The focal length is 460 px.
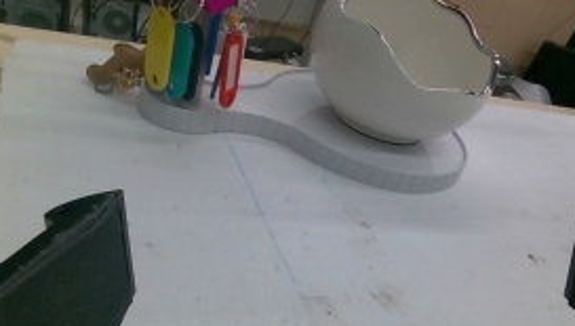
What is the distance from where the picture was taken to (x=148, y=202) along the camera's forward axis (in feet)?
0.755

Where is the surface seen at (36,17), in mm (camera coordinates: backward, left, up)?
(-1316, 698, 405)

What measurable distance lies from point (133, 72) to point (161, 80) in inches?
1.77

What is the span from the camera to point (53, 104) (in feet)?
0.930

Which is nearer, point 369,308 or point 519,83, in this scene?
point 369,308

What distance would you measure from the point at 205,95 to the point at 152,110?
39 mm

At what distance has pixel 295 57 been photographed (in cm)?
236.9

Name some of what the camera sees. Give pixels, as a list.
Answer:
- bowl (405, 51)

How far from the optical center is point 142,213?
0.732 ft

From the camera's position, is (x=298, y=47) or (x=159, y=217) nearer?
(x=159, y=217)

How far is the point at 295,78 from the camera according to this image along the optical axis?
1.303 ft

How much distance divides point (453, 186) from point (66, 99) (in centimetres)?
27.3

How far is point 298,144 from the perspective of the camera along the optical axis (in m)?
0.313

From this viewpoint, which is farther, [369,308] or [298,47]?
[298,47]

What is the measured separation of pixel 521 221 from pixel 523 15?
302.2 centimetres

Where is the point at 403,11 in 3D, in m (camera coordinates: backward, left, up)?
(-0.362, -0.091, 0.119)

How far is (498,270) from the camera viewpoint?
0.261m

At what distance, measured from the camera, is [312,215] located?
25.8cm
